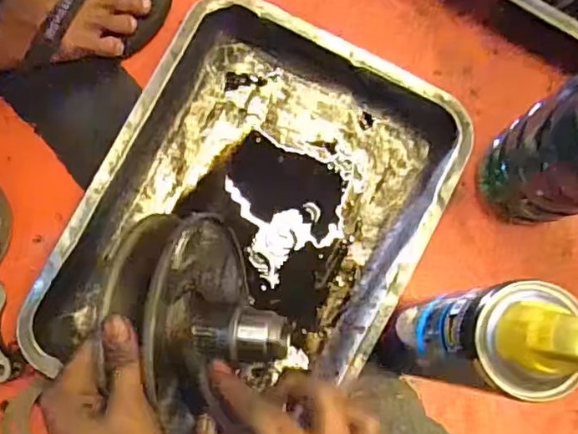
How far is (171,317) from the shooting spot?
364 mm

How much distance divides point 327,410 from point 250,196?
0.822 ft

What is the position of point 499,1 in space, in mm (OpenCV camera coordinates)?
(175, -180, 535)

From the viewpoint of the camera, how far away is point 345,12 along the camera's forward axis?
1.840ft

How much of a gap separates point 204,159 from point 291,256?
11.3 cm

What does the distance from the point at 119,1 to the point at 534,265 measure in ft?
1.371

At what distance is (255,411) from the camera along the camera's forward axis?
0.283 m

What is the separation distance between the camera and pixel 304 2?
0.558m

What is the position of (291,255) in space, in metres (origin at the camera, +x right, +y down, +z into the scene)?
(0.002, 0.033, 0.503)

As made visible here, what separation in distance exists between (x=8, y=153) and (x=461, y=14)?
41.5 cm

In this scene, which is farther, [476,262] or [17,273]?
[476,262]

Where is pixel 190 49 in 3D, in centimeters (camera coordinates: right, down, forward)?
(-8.6, -14.4, 51.7)

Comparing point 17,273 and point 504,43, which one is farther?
point 504,43

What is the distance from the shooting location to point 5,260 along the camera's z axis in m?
0.477

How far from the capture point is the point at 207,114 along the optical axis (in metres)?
0.519

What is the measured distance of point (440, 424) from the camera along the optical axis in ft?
1.623

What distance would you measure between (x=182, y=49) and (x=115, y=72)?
0.234 ft

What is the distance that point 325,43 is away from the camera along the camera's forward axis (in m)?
0.497

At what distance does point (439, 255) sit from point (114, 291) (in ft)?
1.001

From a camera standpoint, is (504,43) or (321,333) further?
(504,43)

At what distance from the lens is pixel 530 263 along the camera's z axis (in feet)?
1.739
